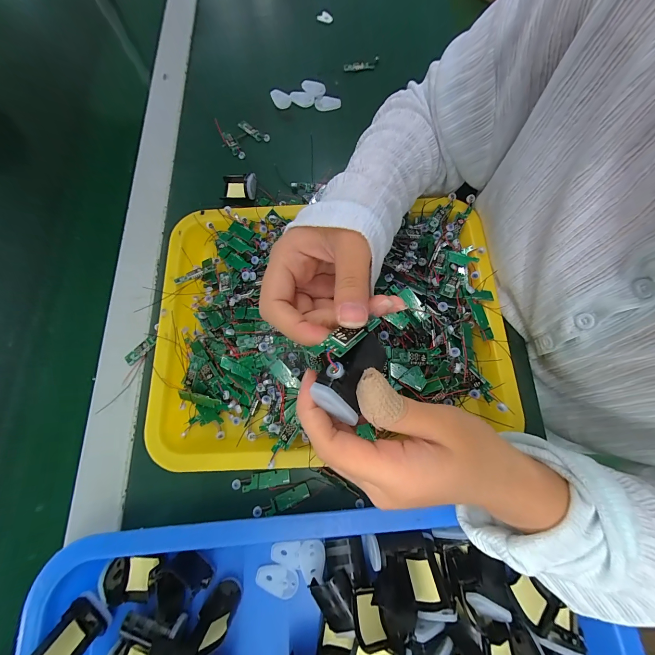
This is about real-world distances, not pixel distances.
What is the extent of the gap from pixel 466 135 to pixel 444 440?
24.8cm

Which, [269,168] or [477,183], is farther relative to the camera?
[269,168]

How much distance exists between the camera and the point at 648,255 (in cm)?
15.9

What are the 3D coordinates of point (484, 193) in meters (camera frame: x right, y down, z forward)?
(0.155, -0.132, 0.272)

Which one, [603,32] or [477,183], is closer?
[603,32]

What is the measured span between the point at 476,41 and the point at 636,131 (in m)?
0.13

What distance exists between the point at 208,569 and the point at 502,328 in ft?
1.08

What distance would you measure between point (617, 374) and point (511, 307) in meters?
0.10

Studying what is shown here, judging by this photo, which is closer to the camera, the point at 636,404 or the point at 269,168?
the point at 636,404

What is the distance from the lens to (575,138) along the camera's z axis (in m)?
0.18

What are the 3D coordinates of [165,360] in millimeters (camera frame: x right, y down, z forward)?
(-154, 31, 263)

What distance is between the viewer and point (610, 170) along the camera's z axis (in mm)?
168

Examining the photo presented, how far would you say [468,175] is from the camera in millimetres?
274

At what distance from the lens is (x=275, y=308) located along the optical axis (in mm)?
139

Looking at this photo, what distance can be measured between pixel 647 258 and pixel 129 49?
168.5cm

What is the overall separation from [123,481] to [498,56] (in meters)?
0.46

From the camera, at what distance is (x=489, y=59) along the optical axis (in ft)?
0.64

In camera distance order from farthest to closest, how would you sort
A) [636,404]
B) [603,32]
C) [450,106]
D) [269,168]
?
[269,168]
[450,106]
[636,404]
[603,32]

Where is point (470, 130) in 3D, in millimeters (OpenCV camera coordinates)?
(119, -164, 230)

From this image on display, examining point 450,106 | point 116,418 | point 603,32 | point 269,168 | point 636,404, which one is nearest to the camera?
point 603,32

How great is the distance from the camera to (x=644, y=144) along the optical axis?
151mm

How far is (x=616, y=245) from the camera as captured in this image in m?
0.18

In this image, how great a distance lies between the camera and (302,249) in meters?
0.15
